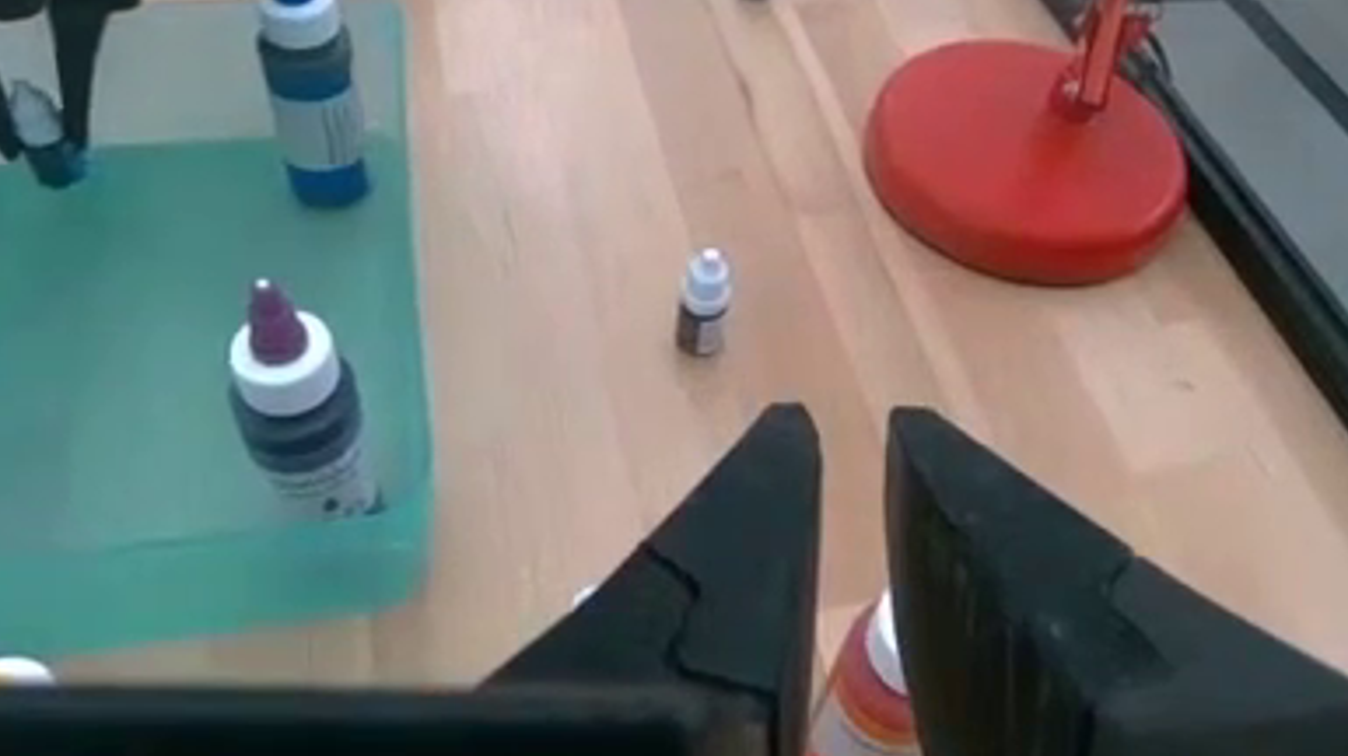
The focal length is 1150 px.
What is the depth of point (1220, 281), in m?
0.507
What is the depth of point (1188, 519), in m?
0.418
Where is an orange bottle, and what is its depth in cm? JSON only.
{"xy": [863, 747], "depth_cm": 31.0}
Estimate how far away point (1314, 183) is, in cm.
208.9
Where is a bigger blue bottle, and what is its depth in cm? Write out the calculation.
Position in the image: (302, 26)
Edge pixels: (267, 79), (350, 65)
Size in the image = sqrt((350 - 267)**2 + (79 - 65)**2) = 84 px
Physical size ~ 3.1 cm
Depth = focal length * physical size / size in the image = 1150 * 3.1 / 84 = 42.4 cm
